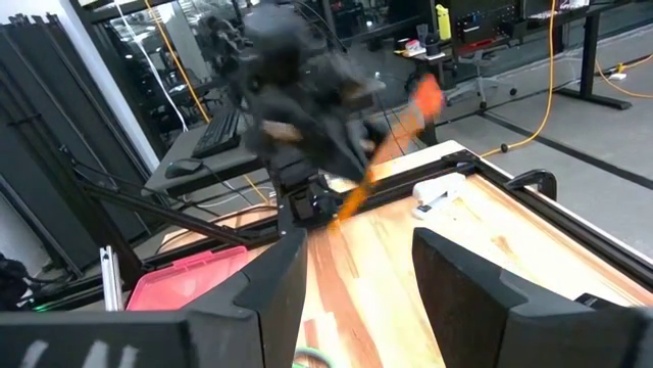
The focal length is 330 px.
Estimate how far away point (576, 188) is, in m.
1.913
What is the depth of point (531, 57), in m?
3.510
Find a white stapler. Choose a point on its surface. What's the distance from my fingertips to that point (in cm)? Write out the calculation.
Where the fingertips would meet: at (364, 240), depth ≈ 10.9 cm
White stapler: at (436, 192), depth ≈ 62.1 cm
Ahead = object depth - fingertip depth = 62.1 - 10.9 = 51.2 cm
Right of the fingertips ≈ 18.5 cm
Down from the fingertips ≈ -0.2 cm
Total distance = sqrt(ahead^2 + right^2 + down^2) = sqrt(51.2^2 + 18.5^2 + (-0.2)^2) = 54.4 cm
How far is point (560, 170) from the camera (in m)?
2.102
